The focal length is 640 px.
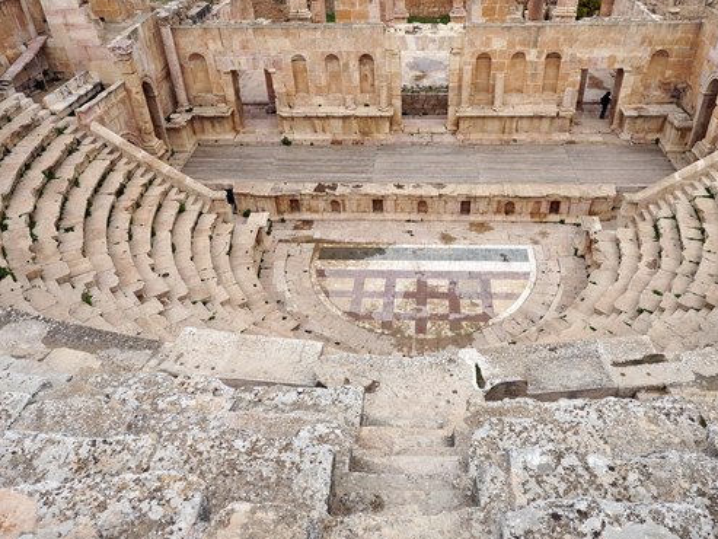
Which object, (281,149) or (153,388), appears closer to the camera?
(153,388)

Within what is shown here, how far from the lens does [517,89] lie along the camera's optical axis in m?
17.5

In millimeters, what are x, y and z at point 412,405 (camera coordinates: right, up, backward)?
(568, -1385, -6470)

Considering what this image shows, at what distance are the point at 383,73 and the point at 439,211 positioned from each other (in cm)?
447

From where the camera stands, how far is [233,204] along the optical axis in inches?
634

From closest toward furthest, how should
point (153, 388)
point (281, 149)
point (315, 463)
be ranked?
point (315, 463), point (153, 388), point (281, 149)

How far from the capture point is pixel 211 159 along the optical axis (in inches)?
701

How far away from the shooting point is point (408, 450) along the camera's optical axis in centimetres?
534

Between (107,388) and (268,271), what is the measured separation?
8.82 m

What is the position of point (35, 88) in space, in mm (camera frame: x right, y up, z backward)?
(-8400, 4757, -17126)

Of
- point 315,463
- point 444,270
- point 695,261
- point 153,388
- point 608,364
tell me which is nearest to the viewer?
point 315,463

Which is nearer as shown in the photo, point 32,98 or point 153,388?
point 153,388

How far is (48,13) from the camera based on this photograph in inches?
677

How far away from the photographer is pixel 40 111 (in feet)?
47.1

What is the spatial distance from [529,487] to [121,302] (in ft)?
27.8

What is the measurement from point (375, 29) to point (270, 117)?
14.6 ft

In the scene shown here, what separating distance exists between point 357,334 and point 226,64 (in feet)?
30.8

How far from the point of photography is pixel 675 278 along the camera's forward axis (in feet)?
38.1

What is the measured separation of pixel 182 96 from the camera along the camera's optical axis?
723 inches

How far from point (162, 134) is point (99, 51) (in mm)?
2537

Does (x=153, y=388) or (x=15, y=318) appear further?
(x=15, y=318)

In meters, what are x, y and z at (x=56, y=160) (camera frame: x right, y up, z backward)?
(-6.12, 2.22, -13.30)

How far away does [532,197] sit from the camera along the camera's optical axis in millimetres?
15084
